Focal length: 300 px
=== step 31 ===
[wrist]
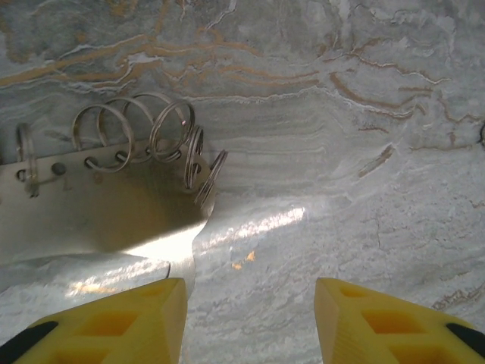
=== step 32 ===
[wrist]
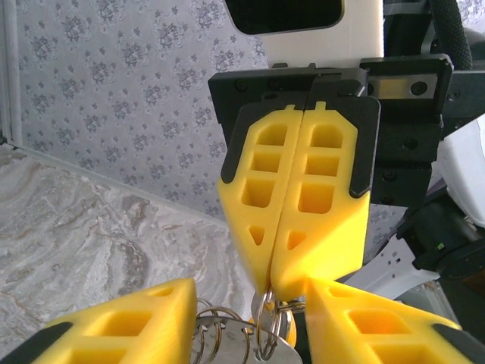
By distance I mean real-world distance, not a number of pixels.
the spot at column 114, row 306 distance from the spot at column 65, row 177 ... 70.8 cm
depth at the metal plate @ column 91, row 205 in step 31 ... 10.6 cm
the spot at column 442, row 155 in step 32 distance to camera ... 26.3 cm
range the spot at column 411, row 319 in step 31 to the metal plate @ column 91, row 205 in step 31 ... 10.3 cm
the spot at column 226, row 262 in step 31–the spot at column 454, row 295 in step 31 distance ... 16.7 cm
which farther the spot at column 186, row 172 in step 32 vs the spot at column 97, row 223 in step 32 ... the spot at column 186, row 172 in step 32
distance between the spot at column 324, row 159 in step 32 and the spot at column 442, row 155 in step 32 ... 22.4 cm
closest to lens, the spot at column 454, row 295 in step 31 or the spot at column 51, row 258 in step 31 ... the spot at column 51, row 258 in step 31
